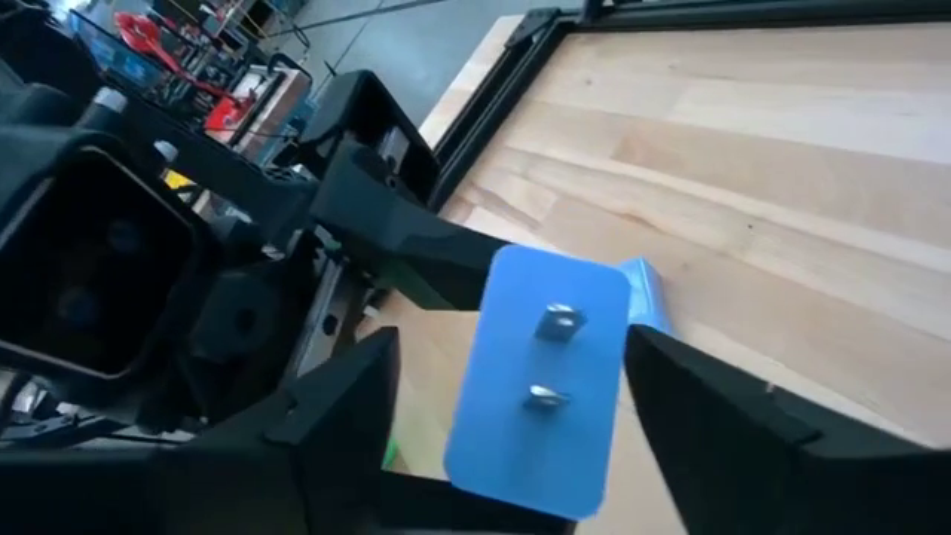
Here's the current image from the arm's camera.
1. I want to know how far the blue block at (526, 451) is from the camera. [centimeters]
9.0cm
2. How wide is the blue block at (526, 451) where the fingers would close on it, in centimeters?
2.9cm
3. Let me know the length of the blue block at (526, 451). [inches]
1.9in
